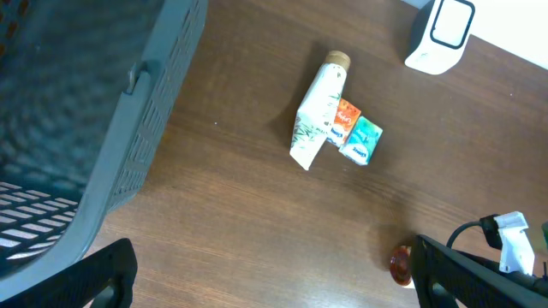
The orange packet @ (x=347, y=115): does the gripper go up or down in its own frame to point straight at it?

Down.

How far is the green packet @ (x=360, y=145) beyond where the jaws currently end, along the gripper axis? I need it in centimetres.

37.7 centimetres.

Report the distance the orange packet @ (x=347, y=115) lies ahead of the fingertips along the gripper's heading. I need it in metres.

0.404 metres.

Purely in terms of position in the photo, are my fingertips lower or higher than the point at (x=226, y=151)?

Lower.

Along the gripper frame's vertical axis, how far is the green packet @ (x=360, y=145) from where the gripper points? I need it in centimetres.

Down 12.8 centimetres.

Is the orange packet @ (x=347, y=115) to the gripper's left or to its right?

Right.

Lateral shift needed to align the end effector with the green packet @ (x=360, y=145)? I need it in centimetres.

Right 15.0 centimetres.

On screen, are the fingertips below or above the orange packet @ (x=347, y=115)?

Below.

